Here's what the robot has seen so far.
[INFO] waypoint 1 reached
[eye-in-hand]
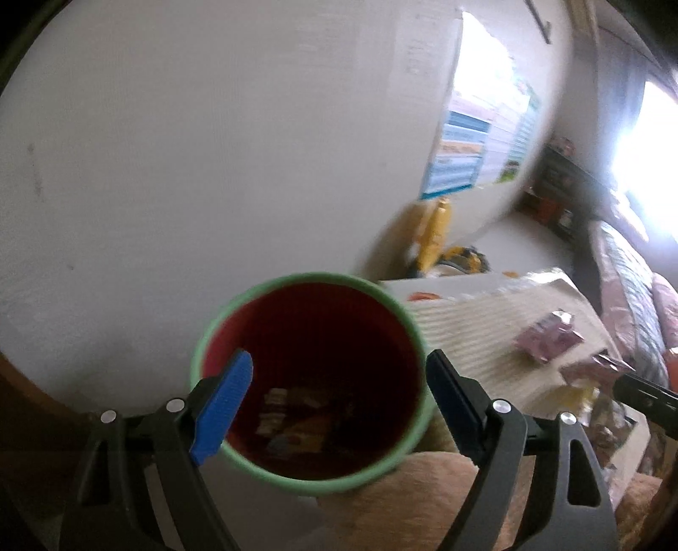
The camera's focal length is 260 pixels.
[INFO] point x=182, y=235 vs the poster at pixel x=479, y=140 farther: the poster at pixel x=479, y=140
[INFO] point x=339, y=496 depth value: 164 mm
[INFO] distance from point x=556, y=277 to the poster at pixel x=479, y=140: 545 mm
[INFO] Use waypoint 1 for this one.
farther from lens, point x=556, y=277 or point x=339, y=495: point x=556, y=277
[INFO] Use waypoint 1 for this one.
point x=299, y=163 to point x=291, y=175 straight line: 23 mm
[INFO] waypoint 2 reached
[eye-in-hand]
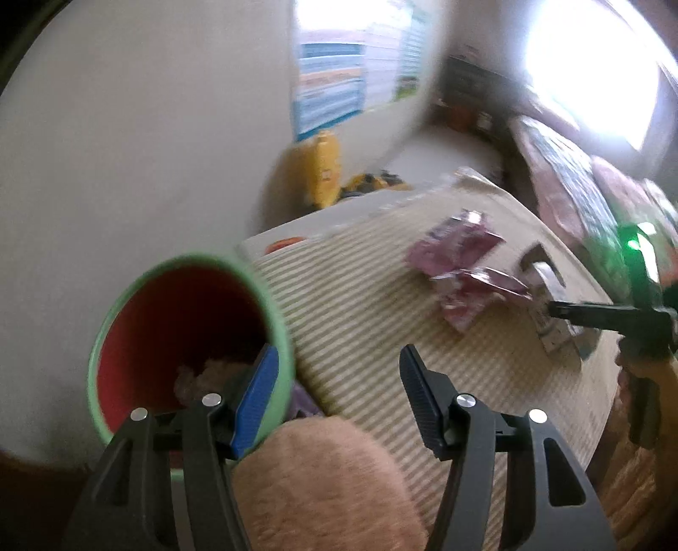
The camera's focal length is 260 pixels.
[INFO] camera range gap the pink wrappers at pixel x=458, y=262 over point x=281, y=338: 71 mm
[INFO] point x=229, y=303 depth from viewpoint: 301 mm
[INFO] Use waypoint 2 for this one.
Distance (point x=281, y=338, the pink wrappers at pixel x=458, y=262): 219 mm
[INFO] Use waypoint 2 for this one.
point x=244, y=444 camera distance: 69 mm
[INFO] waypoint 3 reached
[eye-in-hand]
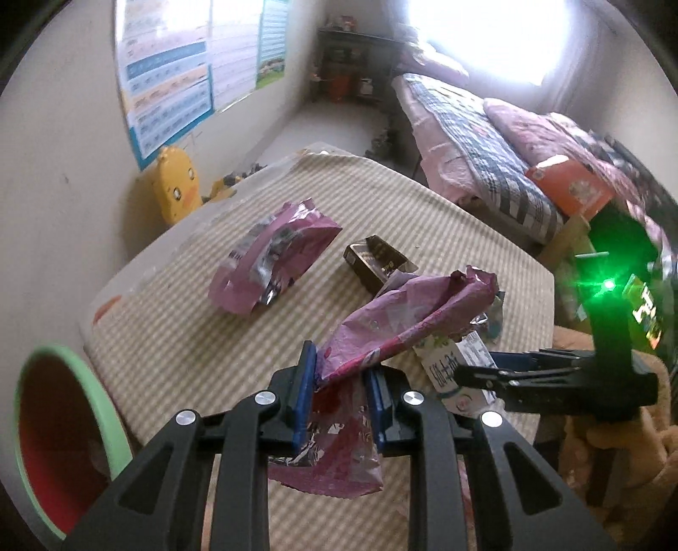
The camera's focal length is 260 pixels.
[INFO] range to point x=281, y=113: 1322 mm
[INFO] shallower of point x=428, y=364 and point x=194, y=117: point x=428, y=364
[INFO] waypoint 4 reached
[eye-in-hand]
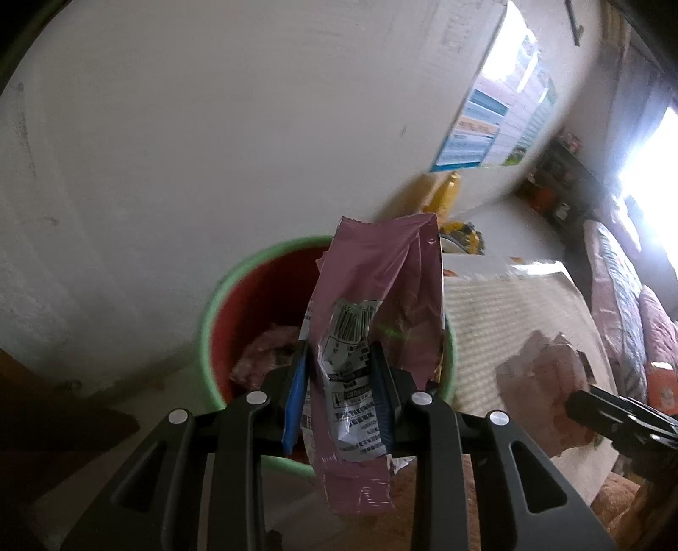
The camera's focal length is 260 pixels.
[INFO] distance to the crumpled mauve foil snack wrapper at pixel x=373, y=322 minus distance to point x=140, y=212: -134 mm
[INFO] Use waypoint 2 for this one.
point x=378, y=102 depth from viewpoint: 896 mm
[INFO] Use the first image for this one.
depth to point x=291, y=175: 387 mm
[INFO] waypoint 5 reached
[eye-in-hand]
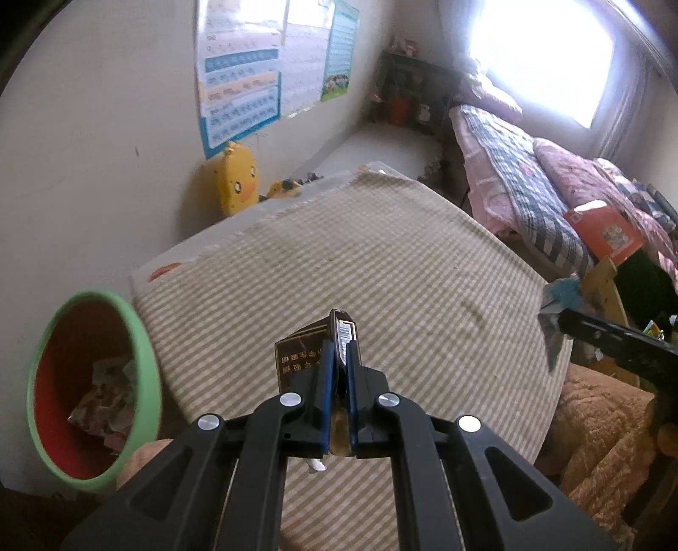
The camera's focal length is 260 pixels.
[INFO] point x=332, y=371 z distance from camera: 94 mm
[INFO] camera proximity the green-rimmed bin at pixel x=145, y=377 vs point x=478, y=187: the green-rimmed bin at pixel x=145, y=377
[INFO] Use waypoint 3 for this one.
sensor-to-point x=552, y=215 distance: 437 mm
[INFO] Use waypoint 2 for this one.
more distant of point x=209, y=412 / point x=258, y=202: point x=258, y=202
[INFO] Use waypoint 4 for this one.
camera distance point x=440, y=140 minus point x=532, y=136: -447 mm
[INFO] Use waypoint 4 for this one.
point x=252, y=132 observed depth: 274 mm
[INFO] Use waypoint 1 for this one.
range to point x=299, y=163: 380 mm
